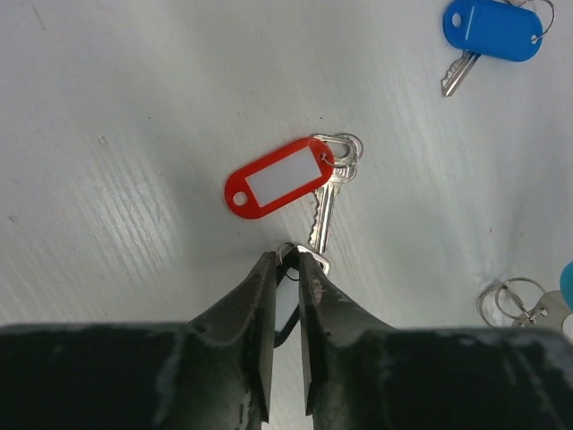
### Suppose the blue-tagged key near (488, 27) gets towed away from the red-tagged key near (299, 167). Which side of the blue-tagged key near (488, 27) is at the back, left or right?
Left.

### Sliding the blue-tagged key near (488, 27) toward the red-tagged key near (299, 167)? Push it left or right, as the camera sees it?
Left.

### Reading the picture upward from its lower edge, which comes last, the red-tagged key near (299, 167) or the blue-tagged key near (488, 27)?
The blue-tagged key.

